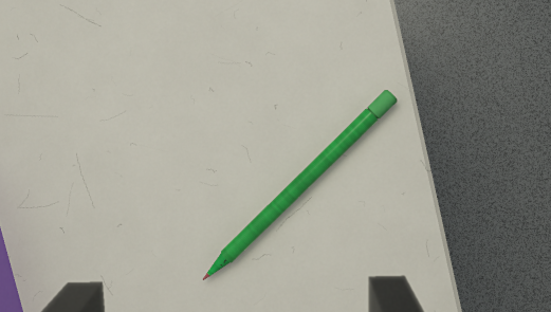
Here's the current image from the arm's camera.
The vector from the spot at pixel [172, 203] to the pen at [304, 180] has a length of 0.074 m.
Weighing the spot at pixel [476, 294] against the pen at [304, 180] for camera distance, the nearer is the pen at [304, 180].
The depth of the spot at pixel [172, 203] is 0.348 m.
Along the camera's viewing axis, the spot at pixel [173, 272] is 0.348 m out.
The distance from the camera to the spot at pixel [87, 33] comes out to 0.358 m.
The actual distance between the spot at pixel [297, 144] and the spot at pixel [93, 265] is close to 0.131 m.
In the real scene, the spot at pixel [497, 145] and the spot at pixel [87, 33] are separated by 0.864 m, point to point.
